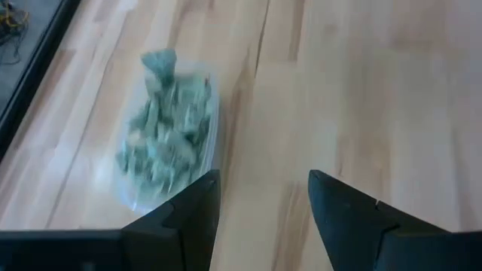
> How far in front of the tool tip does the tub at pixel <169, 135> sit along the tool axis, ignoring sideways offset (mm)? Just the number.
103
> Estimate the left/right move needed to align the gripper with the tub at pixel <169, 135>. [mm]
left: 74
